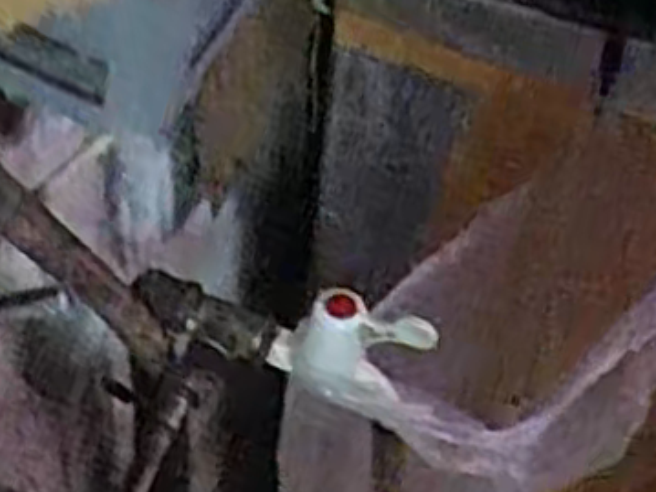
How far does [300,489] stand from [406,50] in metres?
0.284

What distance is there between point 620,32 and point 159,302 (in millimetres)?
290

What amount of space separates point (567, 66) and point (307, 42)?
0.168 meters

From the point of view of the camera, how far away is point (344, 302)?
0.564m

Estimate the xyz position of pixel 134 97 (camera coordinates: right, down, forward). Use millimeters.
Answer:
(-56, -43, 346)

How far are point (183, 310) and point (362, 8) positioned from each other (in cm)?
24.6

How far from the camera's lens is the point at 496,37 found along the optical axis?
71.9cm

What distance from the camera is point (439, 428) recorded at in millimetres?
601

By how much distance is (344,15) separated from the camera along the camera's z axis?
0.762m

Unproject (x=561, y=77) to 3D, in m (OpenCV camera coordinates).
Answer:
(0.138, -0.099, 0.724)

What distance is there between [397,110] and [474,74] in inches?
2.60

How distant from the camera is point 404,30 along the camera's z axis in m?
0.745

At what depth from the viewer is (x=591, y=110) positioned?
29.18 inches

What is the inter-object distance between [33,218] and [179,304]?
0.557ft

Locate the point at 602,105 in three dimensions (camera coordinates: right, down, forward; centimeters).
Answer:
(16.3, -8.4, 73.3)

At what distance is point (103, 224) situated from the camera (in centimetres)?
62.9

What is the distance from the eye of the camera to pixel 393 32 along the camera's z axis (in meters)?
0.750

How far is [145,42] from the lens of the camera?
1.068 ft
